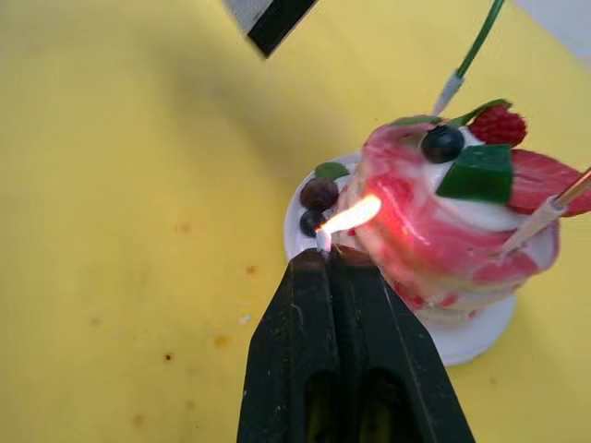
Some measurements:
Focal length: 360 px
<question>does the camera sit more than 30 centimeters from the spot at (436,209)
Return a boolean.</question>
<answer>false</answer>
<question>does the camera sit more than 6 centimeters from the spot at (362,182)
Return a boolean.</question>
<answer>true</answer>
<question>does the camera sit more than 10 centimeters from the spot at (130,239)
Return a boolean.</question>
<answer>true</answer>
